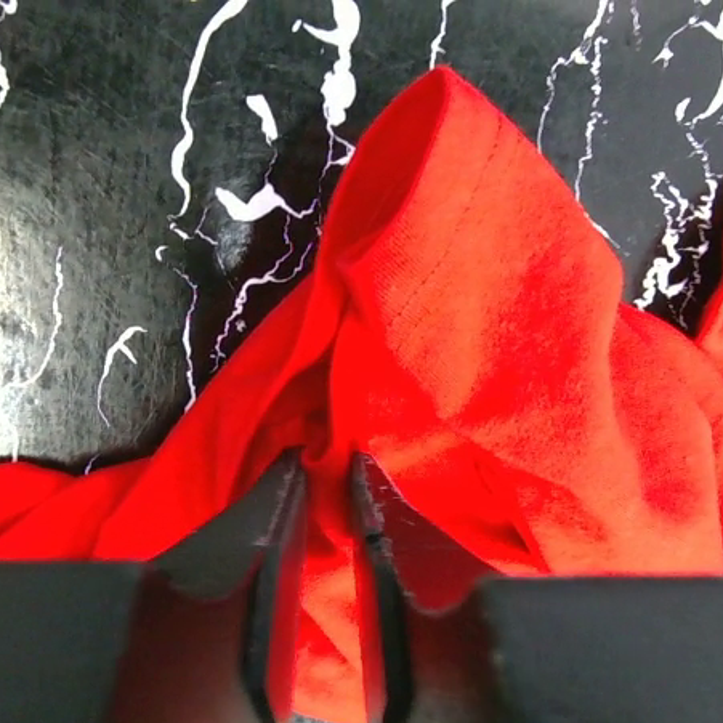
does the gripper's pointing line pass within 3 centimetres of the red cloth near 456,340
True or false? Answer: False.
